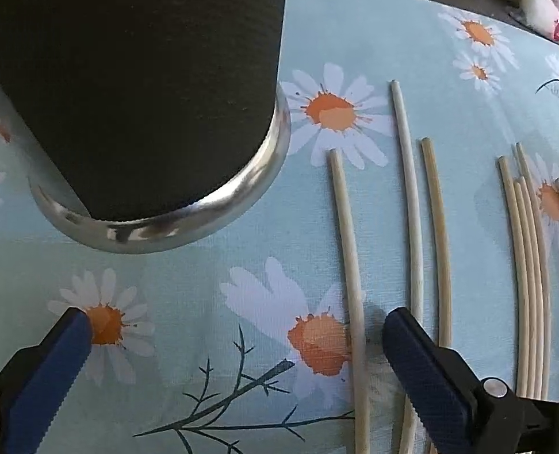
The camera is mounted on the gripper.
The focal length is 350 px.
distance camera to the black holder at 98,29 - 2 inches
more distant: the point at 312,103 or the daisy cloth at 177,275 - the point at 312,103
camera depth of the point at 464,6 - 9 inches
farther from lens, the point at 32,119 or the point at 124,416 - the point at 124,416
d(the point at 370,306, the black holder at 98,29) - 5 inches
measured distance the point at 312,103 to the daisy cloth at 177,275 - 4 inches
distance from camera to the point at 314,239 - 5 inches
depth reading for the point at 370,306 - 5 inches
